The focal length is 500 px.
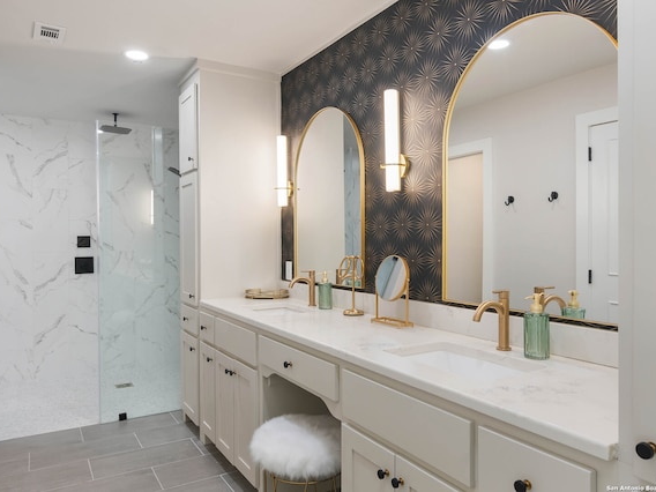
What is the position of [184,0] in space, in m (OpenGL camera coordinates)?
(-0.64, 1.09, -2.25)

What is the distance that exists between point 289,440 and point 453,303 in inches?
32.0

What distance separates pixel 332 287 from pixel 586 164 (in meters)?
1.48

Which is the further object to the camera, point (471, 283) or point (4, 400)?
point (4, 400)

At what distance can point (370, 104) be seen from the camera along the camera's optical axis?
2.49 m

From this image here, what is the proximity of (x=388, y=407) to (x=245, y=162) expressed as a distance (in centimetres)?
213

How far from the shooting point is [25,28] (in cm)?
250

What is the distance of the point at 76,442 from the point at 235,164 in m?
2.01

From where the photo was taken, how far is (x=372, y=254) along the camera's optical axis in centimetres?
247

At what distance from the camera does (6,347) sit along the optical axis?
160 inches

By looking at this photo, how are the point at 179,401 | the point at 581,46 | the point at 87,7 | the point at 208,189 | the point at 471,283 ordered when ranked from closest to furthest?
the point at 581,46 < the point at 471,283 < the point at 87,7 < the point at 208,189 < the point at 179,401

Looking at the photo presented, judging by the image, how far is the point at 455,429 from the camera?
117 cm

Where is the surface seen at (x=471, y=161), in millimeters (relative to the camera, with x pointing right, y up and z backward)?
(543, 320, -1888)

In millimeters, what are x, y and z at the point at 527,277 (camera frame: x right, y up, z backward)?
(673, -107, -1686)

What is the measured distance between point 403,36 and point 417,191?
708 millimetres

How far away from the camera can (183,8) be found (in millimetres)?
2330

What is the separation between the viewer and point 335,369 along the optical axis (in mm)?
1658

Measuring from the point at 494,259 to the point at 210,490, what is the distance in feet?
5.92

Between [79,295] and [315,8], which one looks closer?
[315,8]

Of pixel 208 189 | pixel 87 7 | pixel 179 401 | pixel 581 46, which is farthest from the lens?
pixel 179 401

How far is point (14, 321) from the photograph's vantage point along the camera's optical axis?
4104 mm

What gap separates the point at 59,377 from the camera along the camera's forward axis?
4221 mm

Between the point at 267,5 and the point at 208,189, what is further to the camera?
the point at 208,189
